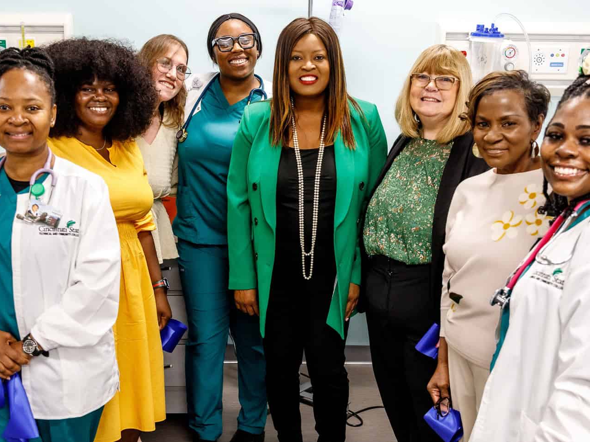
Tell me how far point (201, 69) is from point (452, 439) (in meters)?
2.09

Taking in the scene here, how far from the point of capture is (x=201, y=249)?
89.0 inches

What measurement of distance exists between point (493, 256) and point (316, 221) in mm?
701

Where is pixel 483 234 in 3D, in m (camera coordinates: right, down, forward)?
(0.46, 0.03, 1.45)

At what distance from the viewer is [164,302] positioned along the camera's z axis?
2107 mm

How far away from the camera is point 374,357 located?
196 cm

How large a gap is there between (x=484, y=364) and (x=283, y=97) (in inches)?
41.6

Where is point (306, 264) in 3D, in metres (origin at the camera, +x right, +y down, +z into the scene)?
(0.04, 0.15, 2.02)

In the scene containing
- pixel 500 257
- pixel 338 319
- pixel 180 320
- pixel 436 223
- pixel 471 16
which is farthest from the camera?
pixel 471 16

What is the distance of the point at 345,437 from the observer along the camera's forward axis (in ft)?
7.55

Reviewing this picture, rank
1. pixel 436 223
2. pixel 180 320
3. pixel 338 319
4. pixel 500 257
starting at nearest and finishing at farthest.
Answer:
pixel 500 257
pixel 436 223
pixel 338 319
pixel 180 320

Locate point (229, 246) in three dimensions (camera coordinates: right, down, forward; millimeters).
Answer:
(-233, 92, 2147)

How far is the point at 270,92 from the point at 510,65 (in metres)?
1.19

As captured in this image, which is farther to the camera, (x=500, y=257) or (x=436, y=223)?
(x=436, y=223)

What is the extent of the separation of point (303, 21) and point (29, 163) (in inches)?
37.1

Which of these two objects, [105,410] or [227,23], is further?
[227,23]

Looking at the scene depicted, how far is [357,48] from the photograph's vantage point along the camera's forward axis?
2.92m

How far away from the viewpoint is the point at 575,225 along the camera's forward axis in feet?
3.66

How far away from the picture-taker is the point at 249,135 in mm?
2041

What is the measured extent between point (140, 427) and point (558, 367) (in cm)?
138

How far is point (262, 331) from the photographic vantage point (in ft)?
6.92

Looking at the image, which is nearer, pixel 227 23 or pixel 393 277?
pixel 393 277

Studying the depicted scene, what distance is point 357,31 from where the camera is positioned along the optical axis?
9.50ft
